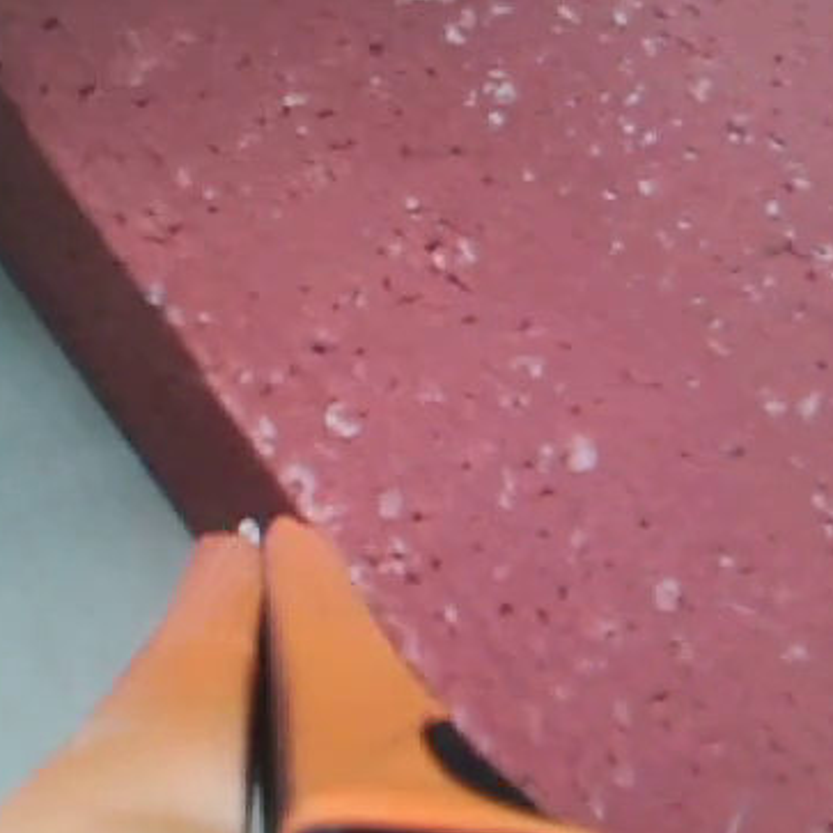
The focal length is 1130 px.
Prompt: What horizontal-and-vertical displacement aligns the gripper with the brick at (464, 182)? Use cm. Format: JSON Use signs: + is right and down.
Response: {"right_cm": 2.5, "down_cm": -3.7}

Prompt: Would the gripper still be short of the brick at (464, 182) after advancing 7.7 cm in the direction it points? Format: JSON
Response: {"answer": false}

